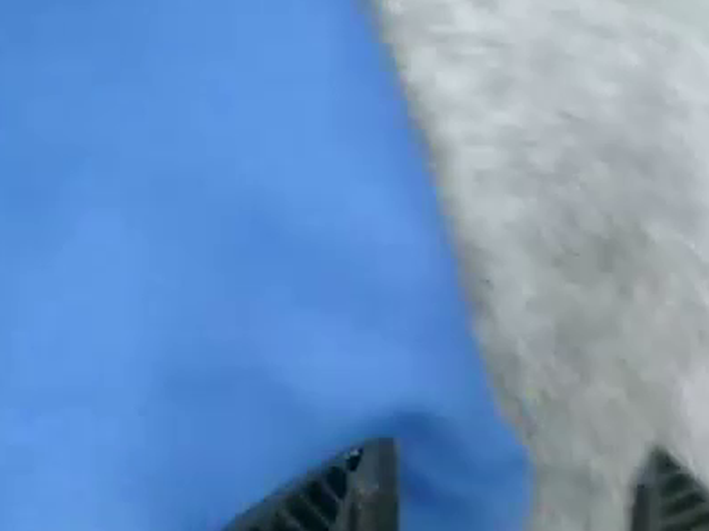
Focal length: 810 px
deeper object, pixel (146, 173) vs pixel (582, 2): pixel (582, 2)
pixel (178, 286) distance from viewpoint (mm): 148
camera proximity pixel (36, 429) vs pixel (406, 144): pixel (36, 429)
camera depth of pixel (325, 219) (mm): 154
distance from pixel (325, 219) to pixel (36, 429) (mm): 61
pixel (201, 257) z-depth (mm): 149
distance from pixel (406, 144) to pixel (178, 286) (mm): 55
